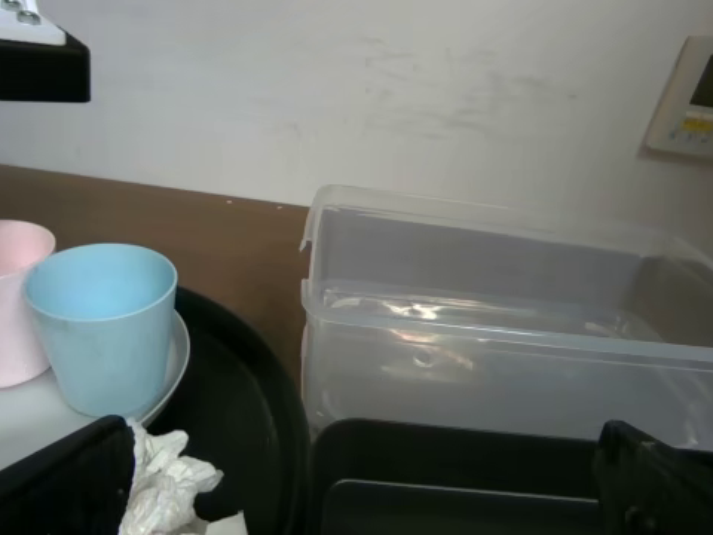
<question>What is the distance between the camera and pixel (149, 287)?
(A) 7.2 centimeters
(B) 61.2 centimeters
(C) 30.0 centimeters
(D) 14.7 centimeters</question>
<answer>(C) 30.0 centimeters</answer>
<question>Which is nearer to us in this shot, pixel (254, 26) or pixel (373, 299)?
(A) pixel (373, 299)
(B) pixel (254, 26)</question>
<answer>(A) pixel (373, 299)</answer>
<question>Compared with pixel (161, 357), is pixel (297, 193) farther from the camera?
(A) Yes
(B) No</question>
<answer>(A) Yes</answer>
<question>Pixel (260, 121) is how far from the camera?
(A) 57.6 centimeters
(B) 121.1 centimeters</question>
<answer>(A) 57.6 centimeters</answer>
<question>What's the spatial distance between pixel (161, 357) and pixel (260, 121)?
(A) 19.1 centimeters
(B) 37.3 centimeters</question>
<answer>(B) 37.3 centimeters</answer>
